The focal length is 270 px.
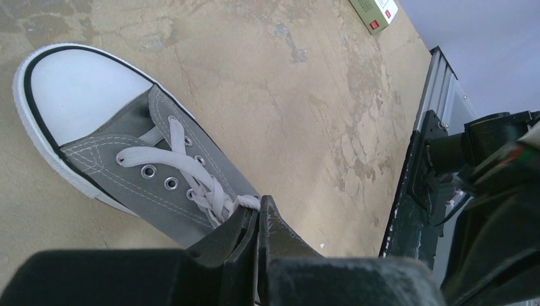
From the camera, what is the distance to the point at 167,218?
0.175 m

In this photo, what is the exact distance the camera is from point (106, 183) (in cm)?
15.6

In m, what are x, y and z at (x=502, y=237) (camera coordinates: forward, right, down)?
(0.139, 0.118, 0.042)

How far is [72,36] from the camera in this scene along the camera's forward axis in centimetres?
19.9

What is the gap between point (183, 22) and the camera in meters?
0.256

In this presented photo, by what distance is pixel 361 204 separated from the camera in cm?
35.9

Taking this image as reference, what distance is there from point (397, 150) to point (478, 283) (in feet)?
1.000

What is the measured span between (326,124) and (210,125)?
158 mm

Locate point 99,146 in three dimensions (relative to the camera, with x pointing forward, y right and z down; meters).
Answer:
(0.156, -0.100, -0.005)

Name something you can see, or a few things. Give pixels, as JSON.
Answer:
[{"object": "small box", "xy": [376, 11]}]

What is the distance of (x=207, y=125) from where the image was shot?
249mm

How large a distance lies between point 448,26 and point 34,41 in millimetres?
685

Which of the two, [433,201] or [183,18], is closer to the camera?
[183,18]

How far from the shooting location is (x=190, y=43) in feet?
0.840

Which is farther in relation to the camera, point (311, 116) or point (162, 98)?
point (311, 116)

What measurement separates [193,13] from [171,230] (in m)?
0.206

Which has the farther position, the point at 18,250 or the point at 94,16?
the point at 94,16

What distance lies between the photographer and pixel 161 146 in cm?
17.8
